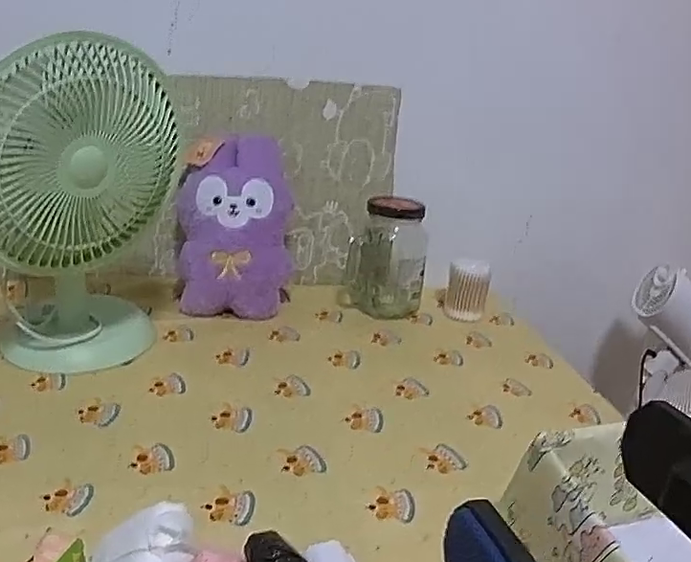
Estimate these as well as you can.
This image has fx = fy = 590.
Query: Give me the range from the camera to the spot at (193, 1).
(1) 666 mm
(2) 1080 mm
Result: (1) 666 mm
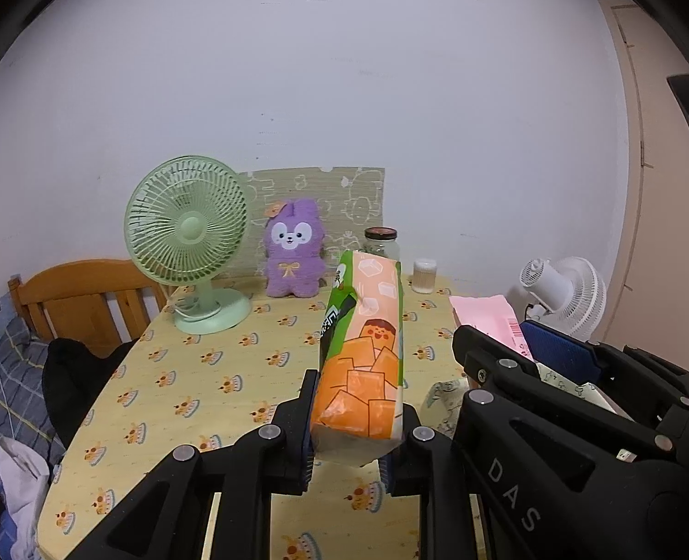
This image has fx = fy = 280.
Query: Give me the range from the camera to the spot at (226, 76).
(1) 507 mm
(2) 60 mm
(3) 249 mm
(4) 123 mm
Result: (1) 507 mm
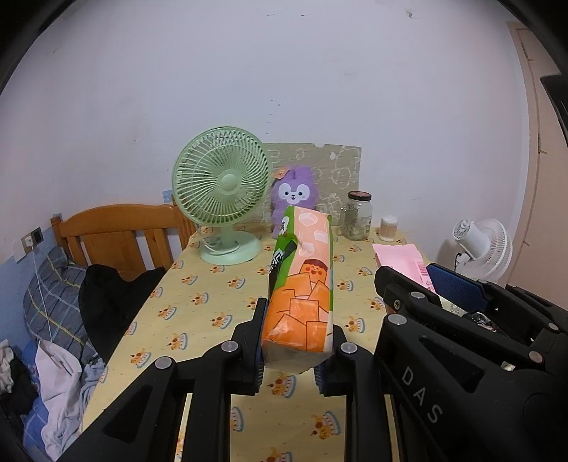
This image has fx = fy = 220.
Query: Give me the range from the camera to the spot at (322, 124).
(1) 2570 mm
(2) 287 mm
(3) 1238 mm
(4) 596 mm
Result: (4) 596 mm
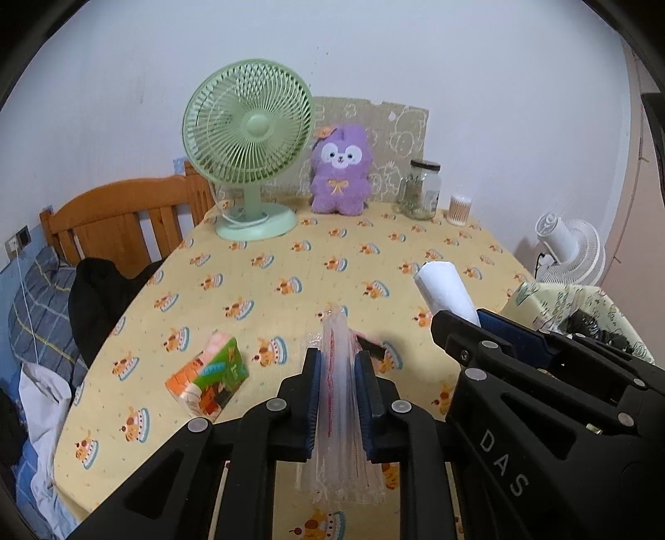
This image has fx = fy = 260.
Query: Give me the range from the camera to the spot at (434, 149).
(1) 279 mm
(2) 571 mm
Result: (2) 571 mm
